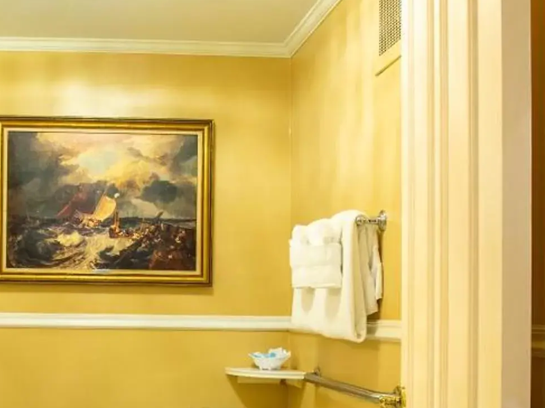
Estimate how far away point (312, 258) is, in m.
3.406
